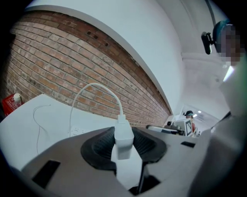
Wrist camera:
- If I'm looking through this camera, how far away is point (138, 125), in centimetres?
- 102.9 centimetres
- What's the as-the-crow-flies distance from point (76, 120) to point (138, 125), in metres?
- 1.003 metres
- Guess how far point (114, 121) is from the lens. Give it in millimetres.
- 637 millimetres
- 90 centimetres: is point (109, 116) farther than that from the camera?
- no
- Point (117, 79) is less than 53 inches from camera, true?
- yes
